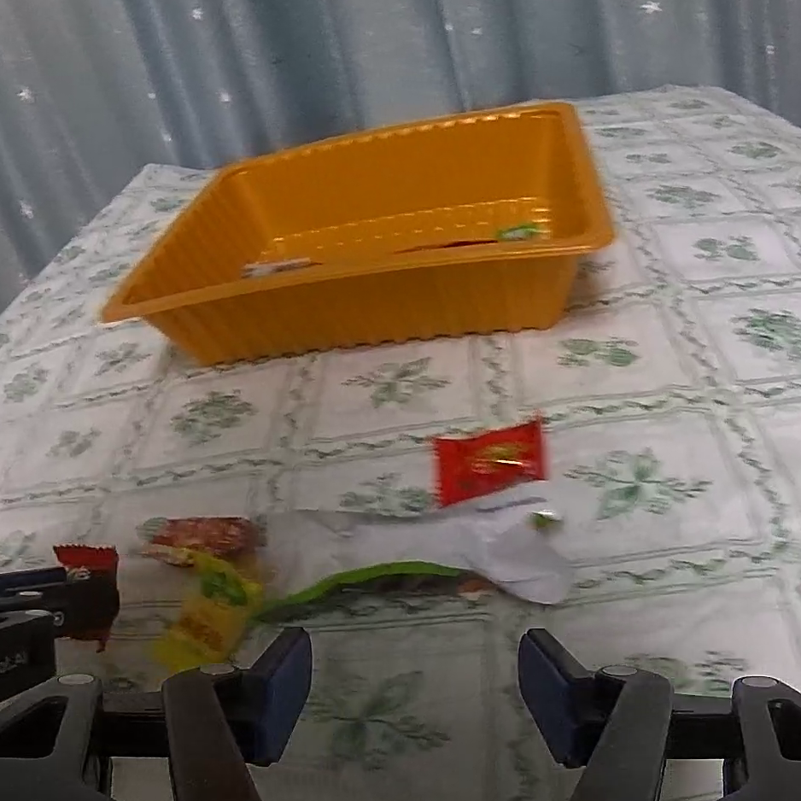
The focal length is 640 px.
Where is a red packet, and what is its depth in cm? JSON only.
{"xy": [488, 463], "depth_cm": 24.2}
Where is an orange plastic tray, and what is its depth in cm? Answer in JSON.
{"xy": [374, 208], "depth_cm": 44.4}
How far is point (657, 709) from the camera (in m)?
0.081
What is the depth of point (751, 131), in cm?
47.1
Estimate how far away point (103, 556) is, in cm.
22.3
